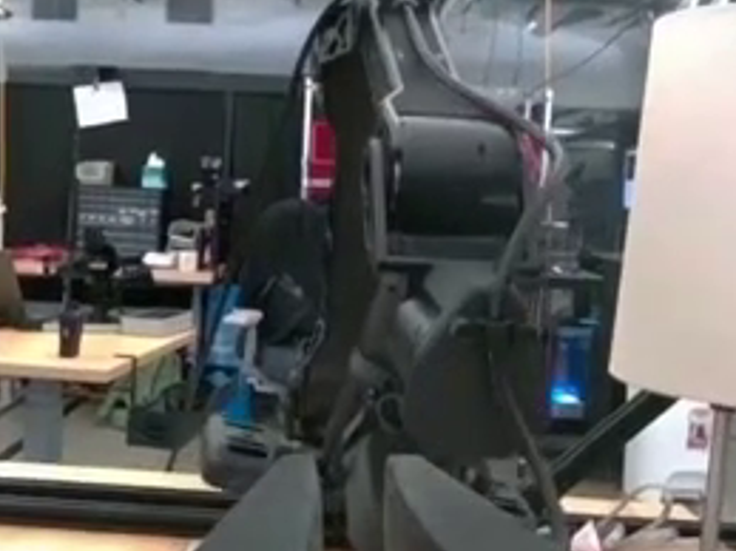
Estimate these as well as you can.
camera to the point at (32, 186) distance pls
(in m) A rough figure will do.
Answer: 4.8 metres.
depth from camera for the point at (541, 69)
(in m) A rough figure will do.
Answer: 4.9 metres.
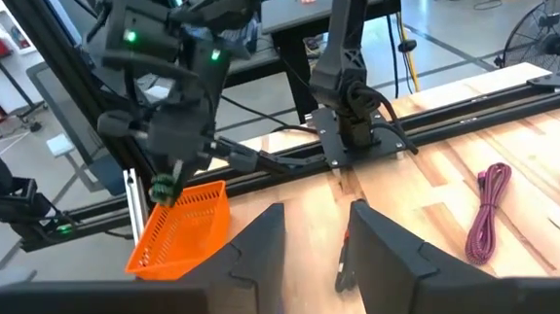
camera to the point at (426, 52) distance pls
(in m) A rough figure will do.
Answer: 3.1 metres.
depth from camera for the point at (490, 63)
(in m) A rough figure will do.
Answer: 2.5 metres.
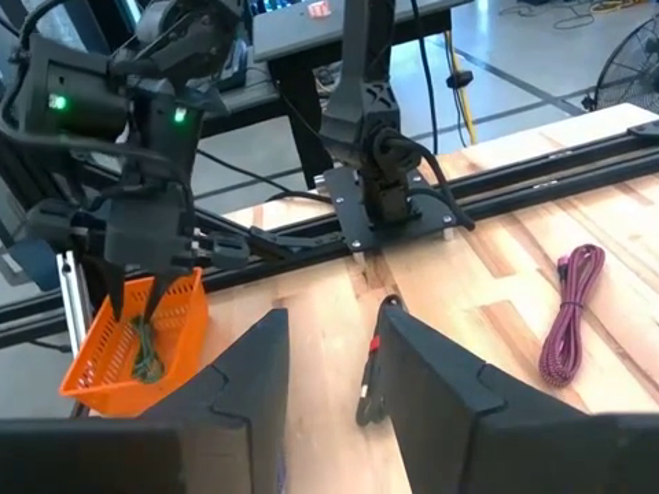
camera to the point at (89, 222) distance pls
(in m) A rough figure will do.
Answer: 0.4 metres.
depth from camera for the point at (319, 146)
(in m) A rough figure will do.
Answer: 1.0 metres.
